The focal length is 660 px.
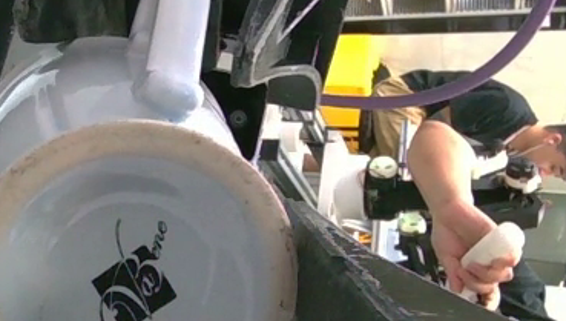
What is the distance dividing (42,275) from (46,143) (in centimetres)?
2.6

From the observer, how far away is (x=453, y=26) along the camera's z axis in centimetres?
442.2

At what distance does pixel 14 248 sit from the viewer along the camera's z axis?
4.58 inches

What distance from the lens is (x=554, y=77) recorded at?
466.8 cm

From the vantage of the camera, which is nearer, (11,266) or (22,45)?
(11,266)

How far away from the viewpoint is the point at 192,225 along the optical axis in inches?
4.94

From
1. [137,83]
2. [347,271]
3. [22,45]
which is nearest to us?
[347,271]

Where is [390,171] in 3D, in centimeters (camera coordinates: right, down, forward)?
(17.0, 1.6, 115.2)

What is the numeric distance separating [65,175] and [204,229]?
0.028 m

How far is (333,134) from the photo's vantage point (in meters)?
1.146

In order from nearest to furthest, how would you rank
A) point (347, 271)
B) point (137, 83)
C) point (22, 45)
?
point (347, 271) < point (137, 83) < point (22, 45)

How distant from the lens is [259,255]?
12.8cm

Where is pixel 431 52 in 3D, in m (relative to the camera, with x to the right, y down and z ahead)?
(0.942, -0.709, 4.580)

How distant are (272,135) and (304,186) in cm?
13.8

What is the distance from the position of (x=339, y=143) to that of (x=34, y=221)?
3.425 ft

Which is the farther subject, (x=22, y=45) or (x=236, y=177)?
(x=22, y=45)

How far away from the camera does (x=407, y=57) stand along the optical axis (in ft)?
15.183

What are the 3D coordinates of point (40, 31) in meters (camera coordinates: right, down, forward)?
(-0.063, -0.034, 0.164)

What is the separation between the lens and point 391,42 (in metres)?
4.569

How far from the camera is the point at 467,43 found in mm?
4492

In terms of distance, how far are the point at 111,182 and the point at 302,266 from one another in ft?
0.140

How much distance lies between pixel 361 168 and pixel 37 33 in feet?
3.281

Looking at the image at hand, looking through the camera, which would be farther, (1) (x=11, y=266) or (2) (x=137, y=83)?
(2) (x=137, y=83)
